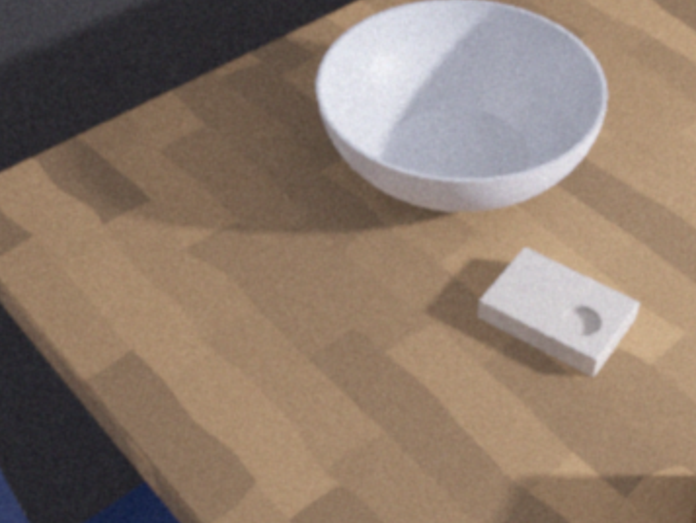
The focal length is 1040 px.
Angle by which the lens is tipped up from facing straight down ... 43°
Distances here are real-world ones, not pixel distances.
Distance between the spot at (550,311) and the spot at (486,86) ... 16.9cm
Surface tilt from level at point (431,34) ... 67°
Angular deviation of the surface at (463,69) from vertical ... 44°
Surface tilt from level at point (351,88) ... 56°
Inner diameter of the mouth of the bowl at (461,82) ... 14.6cm
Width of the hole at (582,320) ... 1.9cm
